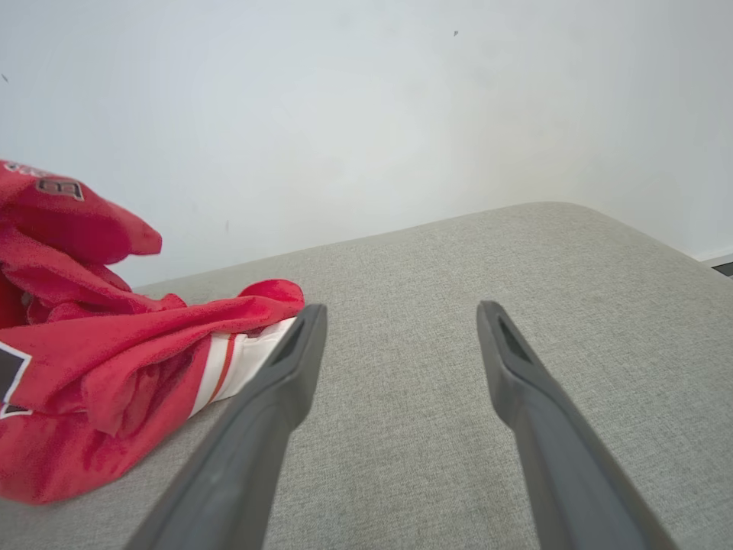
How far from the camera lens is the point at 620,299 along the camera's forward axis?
0.26 metres

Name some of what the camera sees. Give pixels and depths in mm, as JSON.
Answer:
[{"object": "garment", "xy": [62, 360], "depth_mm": 205}]

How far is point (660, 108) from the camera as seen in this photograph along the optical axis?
1.810 feet

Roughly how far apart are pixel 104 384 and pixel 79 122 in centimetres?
46.4

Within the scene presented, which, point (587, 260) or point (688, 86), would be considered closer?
point (587, 260)

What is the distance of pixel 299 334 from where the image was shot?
0.320 ft

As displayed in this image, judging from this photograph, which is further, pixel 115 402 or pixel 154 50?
pixel 154 50

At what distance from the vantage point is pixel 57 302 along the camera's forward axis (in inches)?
9.05

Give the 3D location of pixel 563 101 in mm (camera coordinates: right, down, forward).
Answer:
(302, -268, 539)

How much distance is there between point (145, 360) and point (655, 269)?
1.219ft

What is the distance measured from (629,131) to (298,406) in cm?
70.9

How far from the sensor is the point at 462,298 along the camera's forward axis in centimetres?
29.1

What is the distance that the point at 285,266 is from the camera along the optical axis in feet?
1.35

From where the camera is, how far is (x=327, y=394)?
0.23m

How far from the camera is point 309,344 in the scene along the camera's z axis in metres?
0.09

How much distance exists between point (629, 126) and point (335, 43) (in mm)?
479

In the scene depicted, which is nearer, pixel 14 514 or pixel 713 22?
pixel 14 514

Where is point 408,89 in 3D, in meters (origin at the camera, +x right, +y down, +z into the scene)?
(0.059, -0.260, 0.520)
